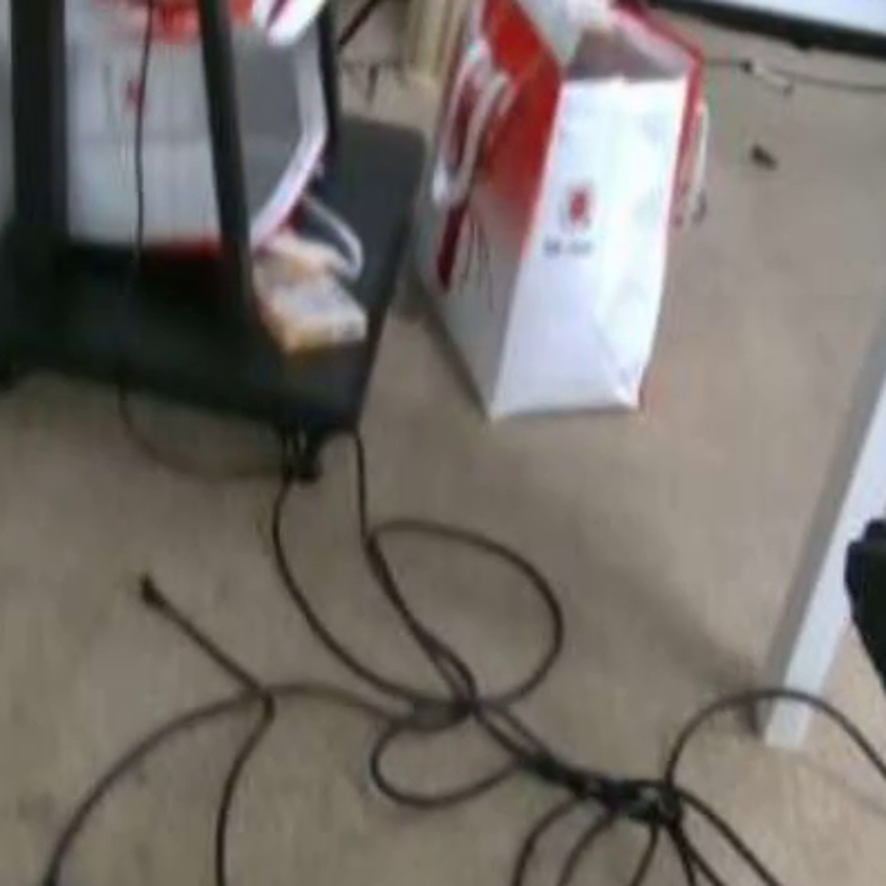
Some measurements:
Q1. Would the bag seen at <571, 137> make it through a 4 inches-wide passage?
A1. no

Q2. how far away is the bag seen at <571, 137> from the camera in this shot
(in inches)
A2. About 42.7 inches.

